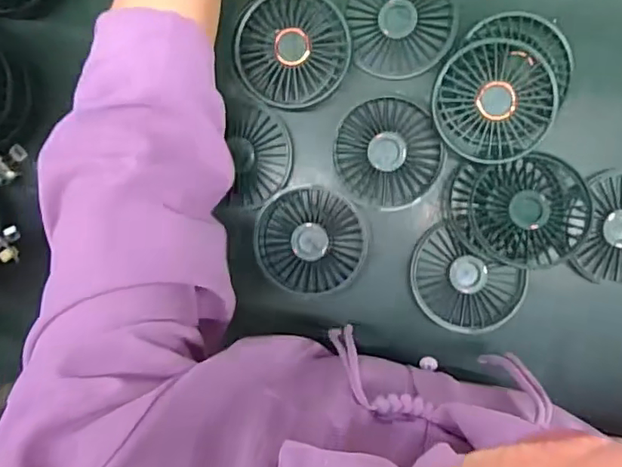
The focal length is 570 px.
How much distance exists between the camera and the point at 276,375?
0.32m

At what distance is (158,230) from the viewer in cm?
31.1

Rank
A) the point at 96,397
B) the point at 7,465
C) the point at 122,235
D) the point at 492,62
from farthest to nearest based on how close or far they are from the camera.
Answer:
the point at 492,62 > the point at 122,235 > the point at 96,397 > the point at 7,465

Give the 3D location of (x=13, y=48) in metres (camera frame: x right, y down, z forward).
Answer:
(-0.228, -0.142, 0.440)

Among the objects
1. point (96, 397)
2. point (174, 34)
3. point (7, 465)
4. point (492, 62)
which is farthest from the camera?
point (492, 62)

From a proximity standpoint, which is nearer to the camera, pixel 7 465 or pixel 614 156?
pixel 7 465

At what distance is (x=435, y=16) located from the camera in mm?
440

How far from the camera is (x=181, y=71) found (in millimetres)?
359

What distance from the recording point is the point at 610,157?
1.434 feet

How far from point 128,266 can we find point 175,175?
0.229 ft

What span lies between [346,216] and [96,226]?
0.702ft

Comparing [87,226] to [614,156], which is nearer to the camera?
[87,226]

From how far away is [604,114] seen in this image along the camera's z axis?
43.6 cm

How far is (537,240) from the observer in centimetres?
42.6

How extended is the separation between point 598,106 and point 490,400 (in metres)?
0.24

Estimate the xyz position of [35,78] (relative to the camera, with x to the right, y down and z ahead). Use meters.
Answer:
(-0.219, -0.123, 0.456)

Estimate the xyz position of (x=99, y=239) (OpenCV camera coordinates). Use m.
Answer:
(-0.112, 0.003, 0.302)

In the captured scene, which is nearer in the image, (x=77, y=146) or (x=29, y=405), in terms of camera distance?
(x=29, y=405)

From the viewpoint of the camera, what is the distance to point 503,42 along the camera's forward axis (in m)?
0.41

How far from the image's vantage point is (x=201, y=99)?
0.37 m

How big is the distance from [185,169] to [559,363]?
0.33m

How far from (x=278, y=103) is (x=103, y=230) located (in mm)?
202

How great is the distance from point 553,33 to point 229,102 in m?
0.25
